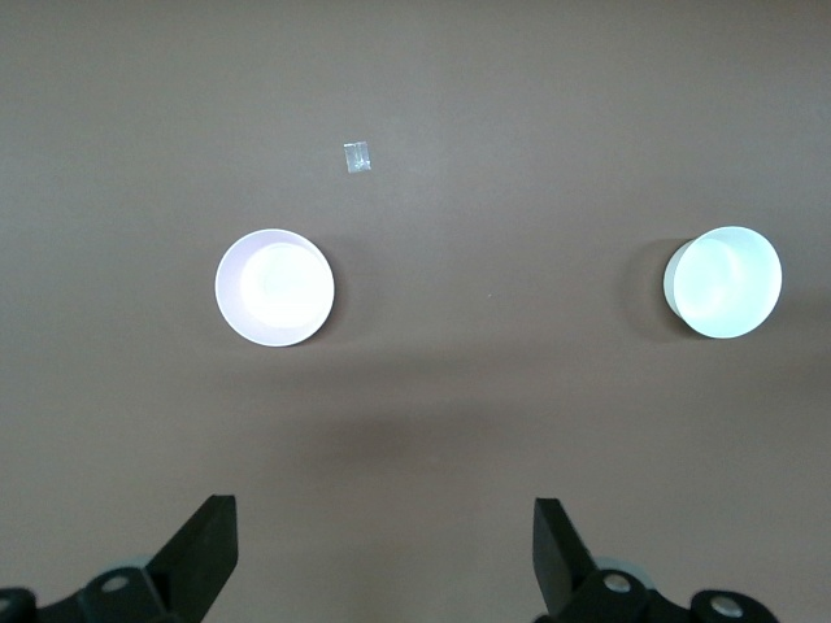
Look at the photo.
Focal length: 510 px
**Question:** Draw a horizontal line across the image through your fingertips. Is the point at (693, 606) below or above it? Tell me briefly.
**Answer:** The point at (693, 606) appears below the fingertips in the image.

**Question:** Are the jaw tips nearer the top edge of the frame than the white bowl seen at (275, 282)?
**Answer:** No.

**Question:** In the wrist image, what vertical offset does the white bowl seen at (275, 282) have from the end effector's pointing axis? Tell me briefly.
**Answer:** About 6.6 cm up.

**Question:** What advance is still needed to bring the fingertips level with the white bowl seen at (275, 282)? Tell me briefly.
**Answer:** Roughly 39.5 cm ahead of the tips.

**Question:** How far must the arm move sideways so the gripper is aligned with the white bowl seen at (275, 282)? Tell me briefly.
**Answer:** About 14.8 cm left.

